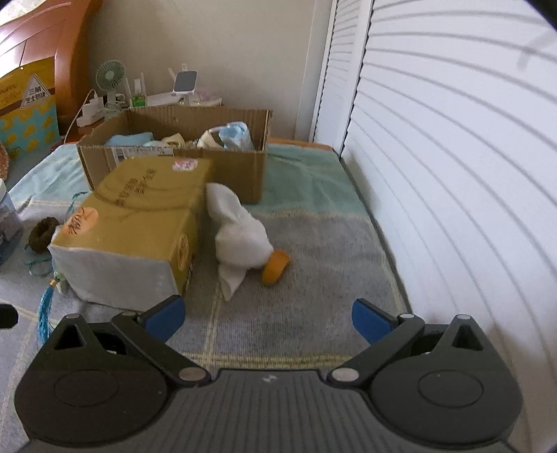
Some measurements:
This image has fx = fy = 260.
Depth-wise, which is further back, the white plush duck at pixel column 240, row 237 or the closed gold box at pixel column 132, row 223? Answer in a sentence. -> In terms of distance to the camera, between the white plush duck at pixel column 240, row 237 and the closed gold box at pixel column 132, row 223 the larger belongs to the white plush duck.
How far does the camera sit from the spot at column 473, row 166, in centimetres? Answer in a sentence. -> From the viewpoint of this photo, the spot at column 473, row 166 is 13.2 centimetres away.
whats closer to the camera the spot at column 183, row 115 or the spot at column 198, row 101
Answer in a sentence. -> Of the spot at column 183, row 115 and the spot at column 198, row 101, nearest the camera position is the spot at column 183, row 115.
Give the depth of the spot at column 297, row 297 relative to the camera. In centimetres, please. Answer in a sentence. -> The photo places the spot at column 297, row 297 at a depth of 18.8 centimetres.
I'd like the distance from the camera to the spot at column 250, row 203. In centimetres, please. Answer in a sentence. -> Measured from the camera, the spot at column 250, row 203 is 27.3 centimetres away.
